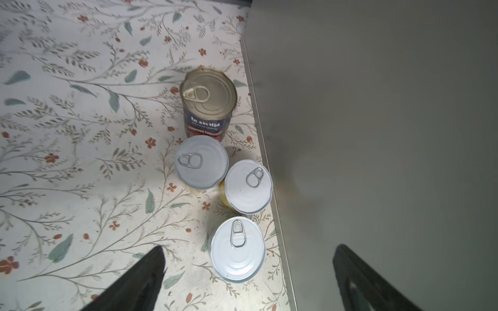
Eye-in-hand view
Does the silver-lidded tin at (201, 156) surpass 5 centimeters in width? yes
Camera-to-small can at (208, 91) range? 23.0 centimeters
